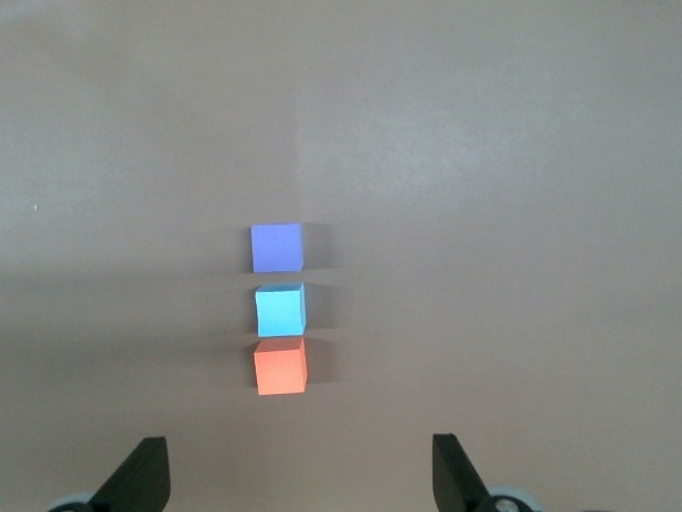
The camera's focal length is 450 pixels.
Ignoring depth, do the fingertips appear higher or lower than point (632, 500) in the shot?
The fingertips are higher in the shot.

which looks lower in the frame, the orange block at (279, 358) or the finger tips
The finger tips are lower in the frame.

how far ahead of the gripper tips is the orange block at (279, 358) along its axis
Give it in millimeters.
421 mm or so.

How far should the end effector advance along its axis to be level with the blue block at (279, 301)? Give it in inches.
Looks like 16.4 in.

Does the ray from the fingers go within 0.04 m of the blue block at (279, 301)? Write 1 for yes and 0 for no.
0

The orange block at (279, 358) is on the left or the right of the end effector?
I'd say left.

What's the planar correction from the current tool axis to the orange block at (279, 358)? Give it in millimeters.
Go 52 mm to the left and 93 mm down.

